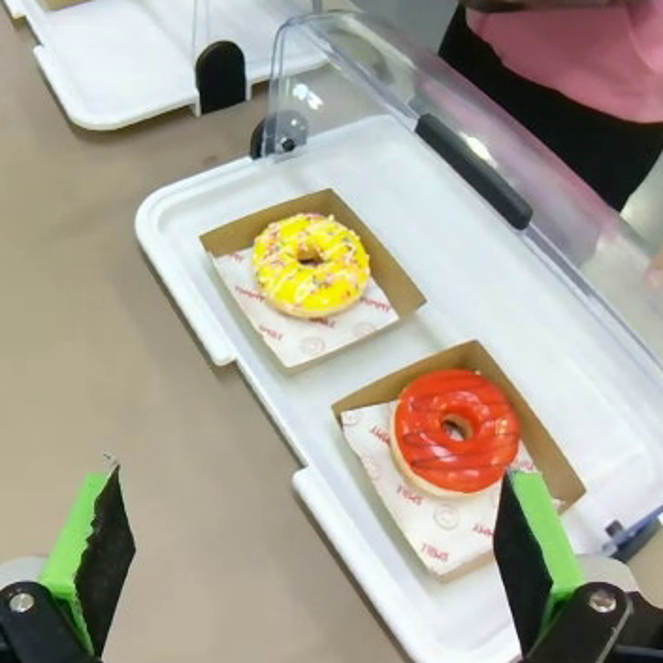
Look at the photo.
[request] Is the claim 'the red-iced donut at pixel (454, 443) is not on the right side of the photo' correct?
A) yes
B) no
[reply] B
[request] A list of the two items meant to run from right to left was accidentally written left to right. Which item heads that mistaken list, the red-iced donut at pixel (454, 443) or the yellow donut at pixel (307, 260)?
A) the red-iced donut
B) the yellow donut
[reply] B
